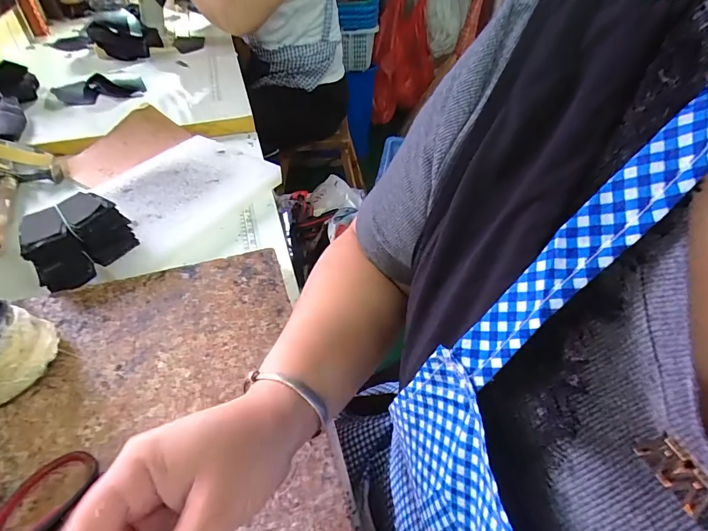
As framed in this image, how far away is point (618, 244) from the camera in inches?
5.78

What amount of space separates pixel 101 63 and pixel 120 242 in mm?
724

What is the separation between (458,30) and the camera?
1.659 metres

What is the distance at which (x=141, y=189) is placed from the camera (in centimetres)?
59.7

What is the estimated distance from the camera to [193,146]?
0.675 m

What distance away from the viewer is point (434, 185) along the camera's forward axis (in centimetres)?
22.2

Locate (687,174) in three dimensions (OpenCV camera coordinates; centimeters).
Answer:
(11.1, -3.0, 13.6)

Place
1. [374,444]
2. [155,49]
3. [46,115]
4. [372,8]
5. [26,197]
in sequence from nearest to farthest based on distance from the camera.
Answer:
1. [374,444]
2. [26,197]
3. [46,115]
4. [155,49]
5. [372,8]

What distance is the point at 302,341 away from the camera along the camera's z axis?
0.266 m

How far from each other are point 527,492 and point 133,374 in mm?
362

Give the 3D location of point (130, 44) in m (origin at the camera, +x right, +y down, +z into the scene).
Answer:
(-0.533, -0.527, 0.960)

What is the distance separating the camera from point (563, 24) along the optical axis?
7.00 inches

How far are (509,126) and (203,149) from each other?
1.941ft

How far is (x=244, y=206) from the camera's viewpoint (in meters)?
0.615

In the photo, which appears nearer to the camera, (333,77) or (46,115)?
(46,115)

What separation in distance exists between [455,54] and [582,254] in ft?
6.081

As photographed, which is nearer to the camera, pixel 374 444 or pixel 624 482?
pixel 624 482

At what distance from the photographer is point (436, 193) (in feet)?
0.731

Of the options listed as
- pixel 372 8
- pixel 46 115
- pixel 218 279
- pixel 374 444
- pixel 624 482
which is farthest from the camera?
pixel 372 8

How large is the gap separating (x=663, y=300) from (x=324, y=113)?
130.0 centimetres

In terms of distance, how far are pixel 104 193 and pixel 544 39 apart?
23.88 inches

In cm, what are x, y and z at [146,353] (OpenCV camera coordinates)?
(-20.8, 8.9, 40.3)

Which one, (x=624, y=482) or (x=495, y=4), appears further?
(x=495, y=4)
